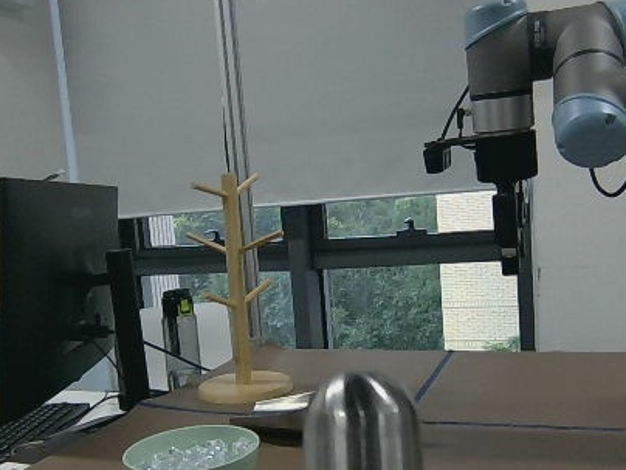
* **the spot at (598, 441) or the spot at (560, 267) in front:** The spot at (598, 441).
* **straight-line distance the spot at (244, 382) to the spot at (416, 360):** 0.3 m.
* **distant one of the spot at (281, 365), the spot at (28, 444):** The spot at (281, 365).
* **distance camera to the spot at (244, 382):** 1.1 m.
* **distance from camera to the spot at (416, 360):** 1.2 m.
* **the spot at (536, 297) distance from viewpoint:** 2.3 m.
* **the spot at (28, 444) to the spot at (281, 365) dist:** 0.4 m.
